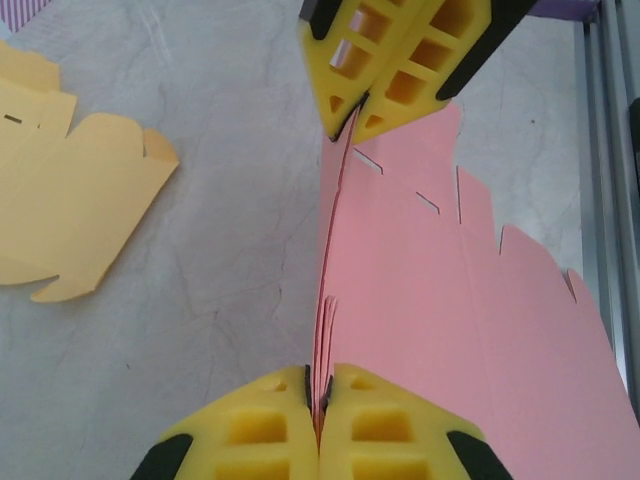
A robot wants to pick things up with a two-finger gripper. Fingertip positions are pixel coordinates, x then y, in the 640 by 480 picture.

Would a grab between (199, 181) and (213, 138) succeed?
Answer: No

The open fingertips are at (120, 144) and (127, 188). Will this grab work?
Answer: No

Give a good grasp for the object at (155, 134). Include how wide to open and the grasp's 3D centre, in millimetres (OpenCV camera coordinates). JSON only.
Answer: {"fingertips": [[154, 164], [171, 140]], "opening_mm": 33, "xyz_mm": [-152, -89, 393]}

